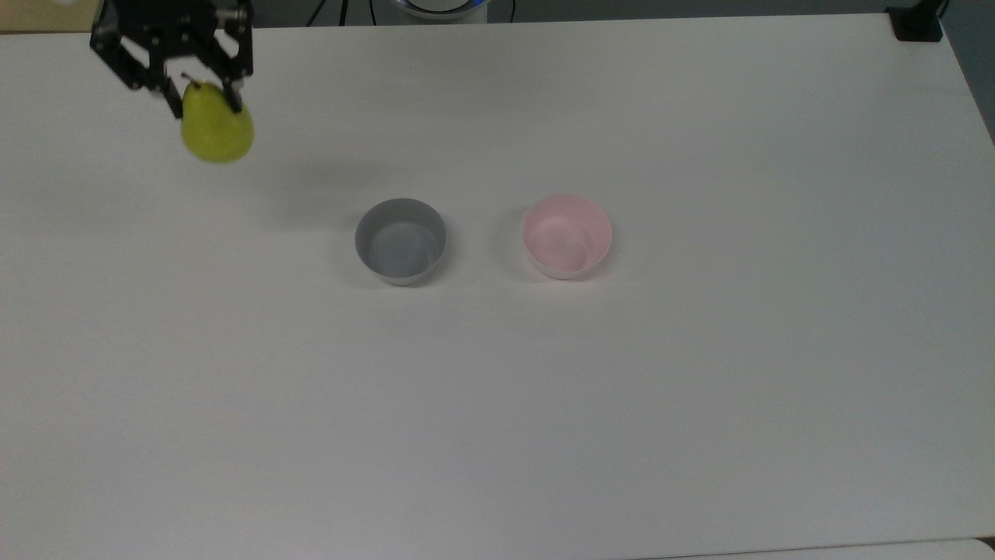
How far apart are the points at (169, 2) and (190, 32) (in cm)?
4.7
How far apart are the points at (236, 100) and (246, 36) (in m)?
0.08
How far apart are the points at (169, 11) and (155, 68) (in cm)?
8.1
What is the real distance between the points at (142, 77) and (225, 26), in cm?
9.9
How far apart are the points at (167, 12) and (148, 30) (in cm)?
5.0
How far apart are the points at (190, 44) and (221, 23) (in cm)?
3.3
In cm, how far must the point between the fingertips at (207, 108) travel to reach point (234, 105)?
3.2
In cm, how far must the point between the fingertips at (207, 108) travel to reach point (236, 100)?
3.4
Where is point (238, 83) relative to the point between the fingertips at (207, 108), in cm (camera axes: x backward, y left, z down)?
1.8, -3.7, -2.0
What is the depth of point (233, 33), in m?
0.62
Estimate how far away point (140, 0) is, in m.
0.55
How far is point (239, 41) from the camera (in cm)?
62.1
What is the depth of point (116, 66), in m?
0.62
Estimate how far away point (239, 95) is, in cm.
67.8
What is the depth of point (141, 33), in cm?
59.9
